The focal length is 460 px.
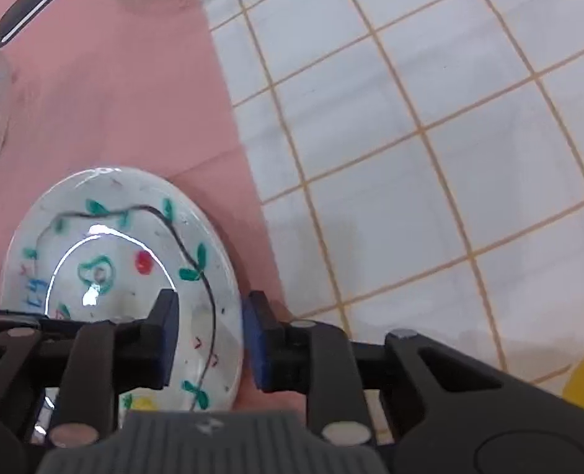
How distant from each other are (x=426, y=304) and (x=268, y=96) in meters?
0.11

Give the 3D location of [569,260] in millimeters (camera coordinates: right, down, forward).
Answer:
(92, 10, 134)

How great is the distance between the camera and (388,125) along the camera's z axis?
0.17 m

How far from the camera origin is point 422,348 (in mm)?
89

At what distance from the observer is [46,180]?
0.804ft

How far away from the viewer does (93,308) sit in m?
0.18

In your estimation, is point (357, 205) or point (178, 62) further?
point (178, 62)

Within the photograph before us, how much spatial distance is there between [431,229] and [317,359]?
8.6cm

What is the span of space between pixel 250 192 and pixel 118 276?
65mm

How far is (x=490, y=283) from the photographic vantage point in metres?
0.14

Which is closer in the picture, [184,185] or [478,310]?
[478,310]

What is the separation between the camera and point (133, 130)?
0.22 m

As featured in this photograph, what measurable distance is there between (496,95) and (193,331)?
0.456 ft

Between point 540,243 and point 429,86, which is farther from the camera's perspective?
point 429,86

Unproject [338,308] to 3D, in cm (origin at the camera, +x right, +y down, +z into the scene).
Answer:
(1.7, 2.5, 16.4)

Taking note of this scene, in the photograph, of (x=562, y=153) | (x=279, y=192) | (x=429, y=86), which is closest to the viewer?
(x=562, y=153)

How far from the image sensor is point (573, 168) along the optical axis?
0.14 meters

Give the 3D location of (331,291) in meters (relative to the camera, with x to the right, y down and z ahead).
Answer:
(0.015, 0.020, 0.166)

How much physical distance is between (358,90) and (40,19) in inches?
10.29

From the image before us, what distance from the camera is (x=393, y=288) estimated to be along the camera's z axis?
158 millimetres

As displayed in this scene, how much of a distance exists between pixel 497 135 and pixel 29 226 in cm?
20.0

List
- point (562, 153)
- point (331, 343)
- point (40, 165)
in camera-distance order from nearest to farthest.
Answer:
point (331, 343), point (562, 153), point (40, 165)

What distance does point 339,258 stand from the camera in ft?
0.55
